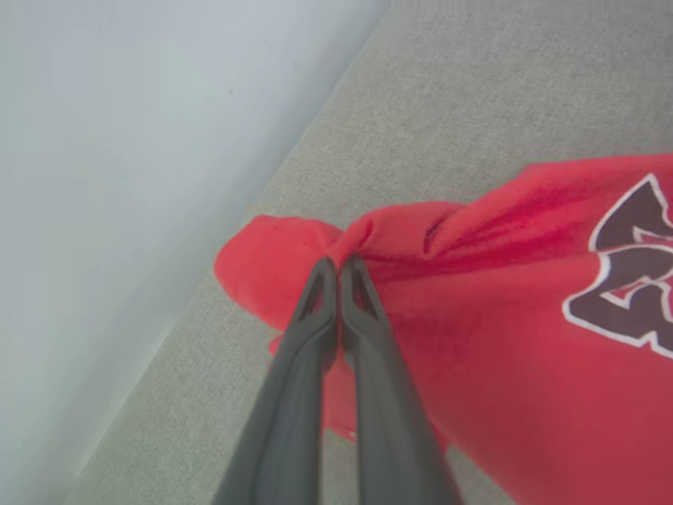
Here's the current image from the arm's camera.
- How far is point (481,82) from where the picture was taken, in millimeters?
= 234
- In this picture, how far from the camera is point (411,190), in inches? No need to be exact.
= 9
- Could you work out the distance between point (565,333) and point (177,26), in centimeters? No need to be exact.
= 37
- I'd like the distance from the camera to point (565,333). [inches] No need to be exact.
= 6
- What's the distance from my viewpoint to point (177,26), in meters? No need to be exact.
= 0.30
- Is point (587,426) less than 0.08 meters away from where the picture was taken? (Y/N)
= N.
